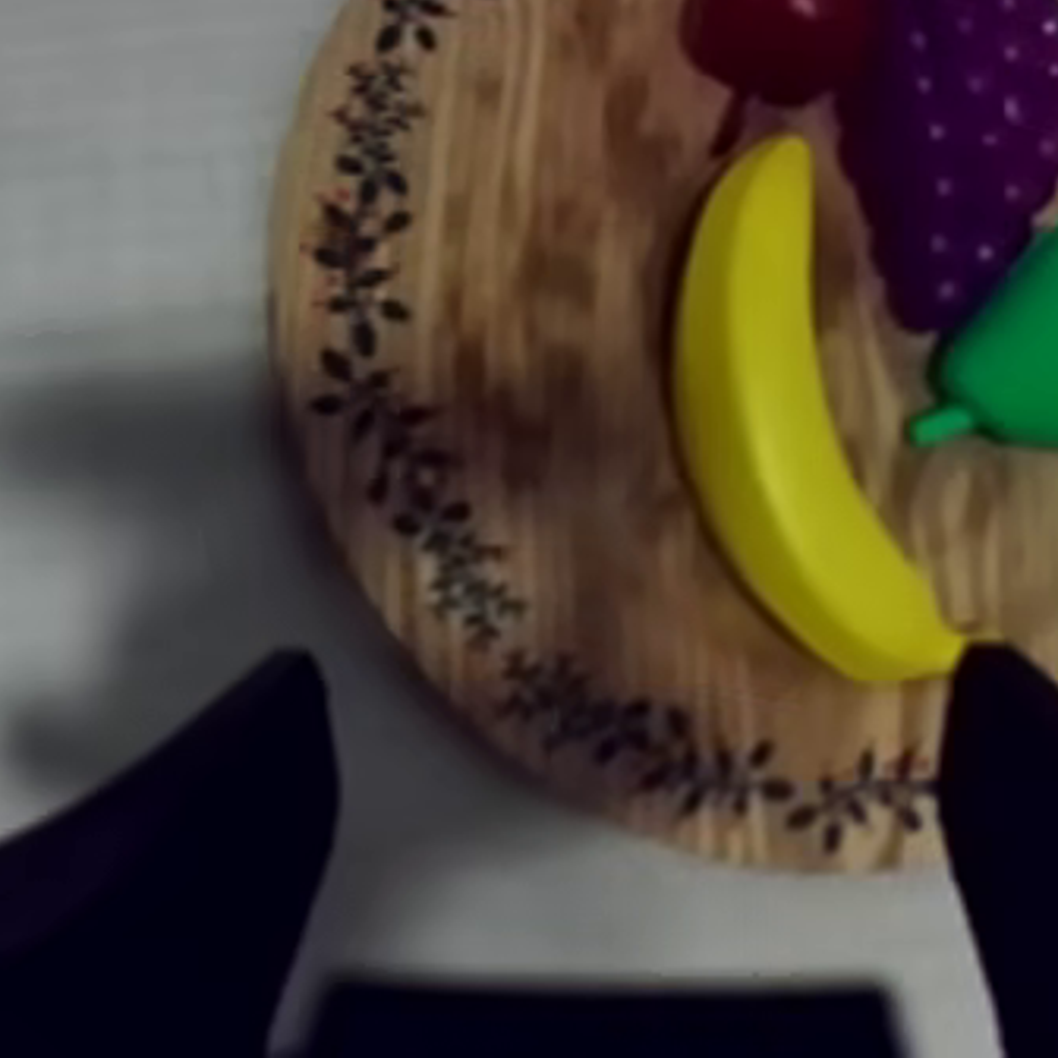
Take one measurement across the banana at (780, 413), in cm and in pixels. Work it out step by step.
Physical size ≈ 12.1 cm
Opposite edges: (712, 194), (863, 678)
Size in pixels = √((863 - 712)² + (678 - 194)²) = 507 px
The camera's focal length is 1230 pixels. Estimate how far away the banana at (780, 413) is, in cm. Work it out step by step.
Depth = focal length · physical size / size in pixels = 1230 · 12.1 / 507 = 29.4 cm
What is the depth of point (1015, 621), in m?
0.320
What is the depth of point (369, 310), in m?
0.275
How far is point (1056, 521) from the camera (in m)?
0.330
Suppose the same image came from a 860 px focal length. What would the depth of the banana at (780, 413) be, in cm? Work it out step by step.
Depth = focal length · physical size / size in pixels = 860 · 12.1 / 507 = 20.5 cm
